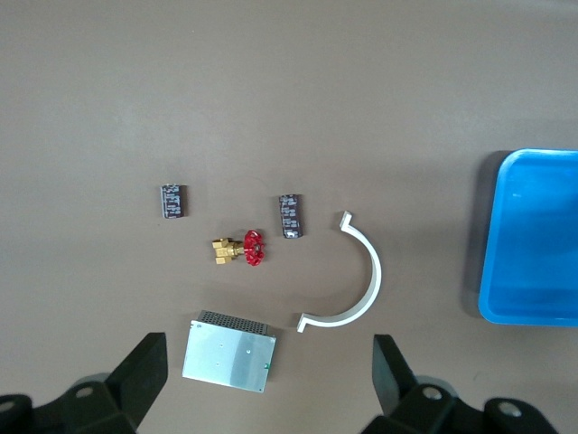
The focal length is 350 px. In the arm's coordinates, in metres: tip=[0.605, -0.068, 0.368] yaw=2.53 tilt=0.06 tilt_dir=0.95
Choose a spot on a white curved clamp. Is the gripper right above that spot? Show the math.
White curved clamp: at (376, 272)
Spot straight below the gripper: (284, 227)
Error right in the image: about 0.135 m
Error up in the image: about -0.072 m
Image right, in the arm's axes = (cos(yaw), sin(yaw)) = (cos(2.53), sin(2.53)) = (-0.819, 0.574)
Image up, in the arm's axes = (-sin(yaw), cos(yaw)) = (-0.574, -0.819)
Move = error right * image right + error up * image up = 0.135 * (-0.819, 0.574) + (-0.072) * (-0.574, -0.819) = (-0.069, 0.136) m
Target = tip + move = (0.605, -0.068) + (-0.069, 0.136) = (0.536, 0.068) m
Length of the move = sqrt((-0.069)^2 + 0.136^2) = 0.153 m
Lined up (within 0.02 m)? 0.153 >= 0.02, so no
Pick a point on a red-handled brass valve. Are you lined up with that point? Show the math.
Red-handled brass valve: at (242, 251)
Spot straight below the gripper: (284, 227)
Error right in the image: about -0.063 m
Error up in the image: about -0.034 m
Image right, in the arm's axes = (cos(yaw), sin(yaw)) = (cos(2.53), sin(2.53)) = (-0.819, 0.574)
Image up, in the arm's axes = (-sin(yaw), cos(yaw)) = (-0.574, -0.819)
Move = error right * image right + error up * image up = -0.063 * (-0.819, 0.574) + (-0.034) * (-0.574, -0.819) = (0.071, -0.008) m
Target = tip + move = (0.605, -0.068) + (0.071, -0.008) = (0.676, -0.076) m
Length of the move = sqrt(0.071^2 + (-0.008)^2) = 0.071 m
Lined up (within 0.02 m)? 0.071 >= 0.02, so no
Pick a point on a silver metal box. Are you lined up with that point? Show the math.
Silver metal box: at (228, 352)
Spot straight below the gripper: (284, 227)
Error right in the image: about -0.088 m
Error up in the image: about -0.189 m
Image right, in the arm's axes = (cos(yaw), sin(yaw)) = (cos(2.53), sin(2.53)) = (-0.819, 0.574)
Image up, in the arm's axes = (-sin(yaw), cos(yaw)) = (-0.574, -0.819)
Move = error right * image right + error up * image up = -0.088 * (-0.819, 0.574) + (-0.189) * (-0.574, -0.819) = (0.181, 0.104) m
Target = tip + move = (0.605, -0.068) + (0.181, 0.104) = (0.786, 0.036) m
Length of the move = sqrt(0.181^2 + 0.104^2) = 0.209 m
Lined up (within 0.02 m)? 0.209 >= 0.02, so no
